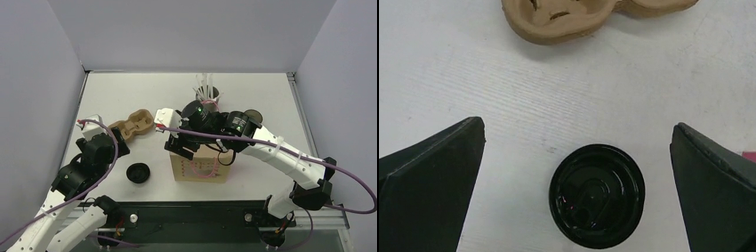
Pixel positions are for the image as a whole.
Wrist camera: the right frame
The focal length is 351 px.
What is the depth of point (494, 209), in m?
0.339
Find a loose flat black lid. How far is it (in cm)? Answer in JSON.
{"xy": [597, 196], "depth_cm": 33.5}
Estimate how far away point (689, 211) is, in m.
0.120
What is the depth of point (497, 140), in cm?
35.1
